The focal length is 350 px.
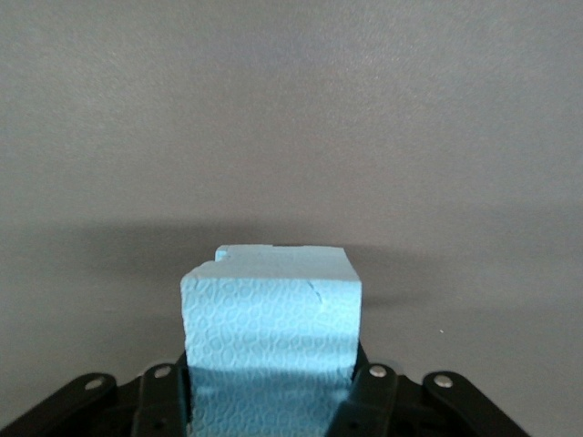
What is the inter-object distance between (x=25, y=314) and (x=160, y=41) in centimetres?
17.6

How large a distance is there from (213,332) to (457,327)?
6.18 inches

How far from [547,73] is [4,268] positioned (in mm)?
320

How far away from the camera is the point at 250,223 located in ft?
0.65

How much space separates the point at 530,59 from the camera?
0.600ft

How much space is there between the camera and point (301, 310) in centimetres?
11.9

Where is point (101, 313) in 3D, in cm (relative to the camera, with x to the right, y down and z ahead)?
(-11.4, 5.6, 20.7)

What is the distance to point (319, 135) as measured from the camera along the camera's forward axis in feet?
0.62

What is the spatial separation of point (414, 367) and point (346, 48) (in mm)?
188

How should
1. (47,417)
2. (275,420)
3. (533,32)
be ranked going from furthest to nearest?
(533,32) > (275,420) > (47,417)

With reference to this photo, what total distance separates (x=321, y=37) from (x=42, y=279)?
0.21 metres

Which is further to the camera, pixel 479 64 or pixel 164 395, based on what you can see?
pixel 479 64

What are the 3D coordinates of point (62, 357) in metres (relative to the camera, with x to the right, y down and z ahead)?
(-0.141, 0.084, 0.213)

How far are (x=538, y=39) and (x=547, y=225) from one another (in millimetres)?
100

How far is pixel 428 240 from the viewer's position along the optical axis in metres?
0.20

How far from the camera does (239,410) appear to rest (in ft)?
0.41

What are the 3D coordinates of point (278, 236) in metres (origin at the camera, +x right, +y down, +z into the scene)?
(-0.009, 0.009, 0.200)

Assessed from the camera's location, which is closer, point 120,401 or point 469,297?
point 120,401

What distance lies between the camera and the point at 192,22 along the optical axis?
0.587 ft

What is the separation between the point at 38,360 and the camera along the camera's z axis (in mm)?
213

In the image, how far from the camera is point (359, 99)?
18.6 centimetres

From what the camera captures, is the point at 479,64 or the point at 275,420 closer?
the point at 275,420

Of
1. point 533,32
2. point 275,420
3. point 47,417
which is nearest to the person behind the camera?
point 47,417
